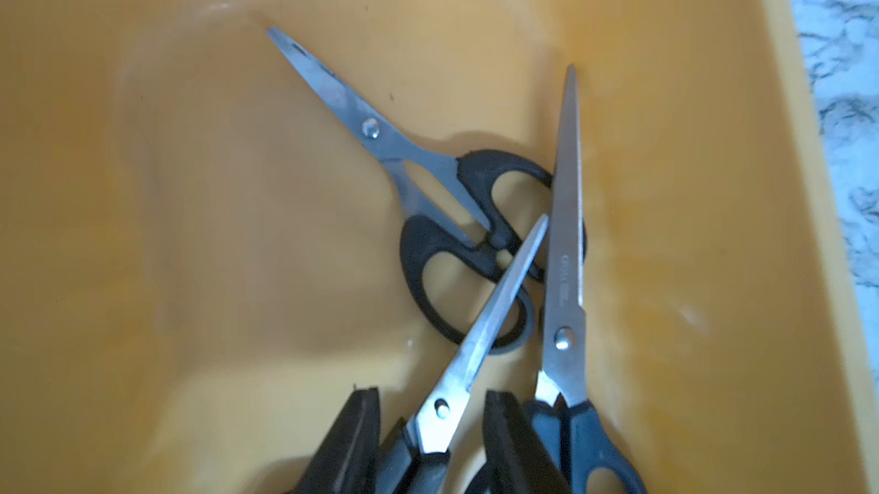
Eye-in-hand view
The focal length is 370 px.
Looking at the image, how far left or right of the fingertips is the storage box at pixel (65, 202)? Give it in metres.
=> left: 0.090 m
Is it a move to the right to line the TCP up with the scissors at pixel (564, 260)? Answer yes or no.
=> yes
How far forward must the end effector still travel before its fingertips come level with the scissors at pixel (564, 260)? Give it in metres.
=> 0.034 m
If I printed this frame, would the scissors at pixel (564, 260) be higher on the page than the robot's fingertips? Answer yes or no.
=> yes
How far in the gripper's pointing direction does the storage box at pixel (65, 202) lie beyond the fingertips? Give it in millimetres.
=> 19 mm
